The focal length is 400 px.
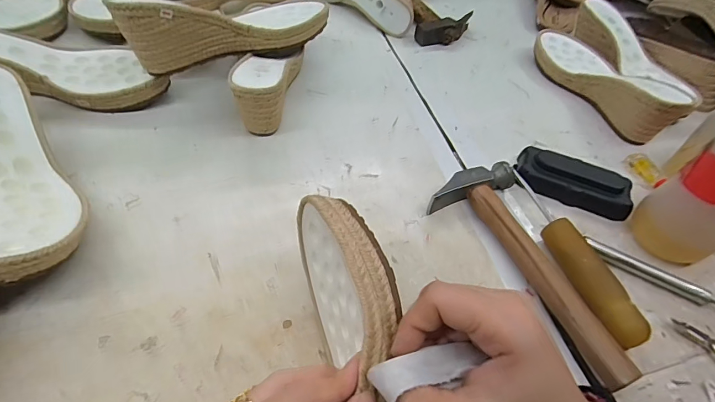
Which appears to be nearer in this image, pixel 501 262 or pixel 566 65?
pixel 501 262

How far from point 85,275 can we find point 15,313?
43 millimetres

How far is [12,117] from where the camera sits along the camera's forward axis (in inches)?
12.53

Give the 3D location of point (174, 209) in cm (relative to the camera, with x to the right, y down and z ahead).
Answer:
(-15.3, 0.6, 33.4)

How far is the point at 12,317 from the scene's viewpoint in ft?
0.871

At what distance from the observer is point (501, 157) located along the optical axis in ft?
1.359

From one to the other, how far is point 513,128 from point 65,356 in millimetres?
456

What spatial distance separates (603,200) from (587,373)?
0.547ft

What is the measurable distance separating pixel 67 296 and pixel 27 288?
2.7 cm

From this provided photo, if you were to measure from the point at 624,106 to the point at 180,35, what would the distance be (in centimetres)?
47.7

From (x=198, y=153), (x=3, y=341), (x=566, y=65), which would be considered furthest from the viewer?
(x=566, y=65)

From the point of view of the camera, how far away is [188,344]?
0.867ft

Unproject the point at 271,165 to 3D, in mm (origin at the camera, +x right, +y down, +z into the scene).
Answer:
(-82, -35, 379)

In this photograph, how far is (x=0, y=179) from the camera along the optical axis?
29.1 centimetres

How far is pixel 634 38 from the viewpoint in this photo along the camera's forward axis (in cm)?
52.9

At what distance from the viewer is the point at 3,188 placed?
0.288 metres

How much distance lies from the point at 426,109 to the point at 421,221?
0.554 ft

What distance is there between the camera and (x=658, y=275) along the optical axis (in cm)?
33.0

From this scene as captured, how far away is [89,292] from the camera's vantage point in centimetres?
28.0

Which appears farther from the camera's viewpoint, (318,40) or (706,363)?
(318,40)

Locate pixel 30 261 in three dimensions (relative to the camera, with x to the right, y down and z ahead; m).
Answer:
(-0.189, 0.035, 0.234)

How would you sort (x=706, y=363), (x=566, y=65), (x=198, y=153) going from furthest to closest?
(x=566, y=65), (x=198, y=153), (x=706, y=363)

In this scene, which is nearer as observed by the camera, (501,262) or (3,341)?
(3,341)
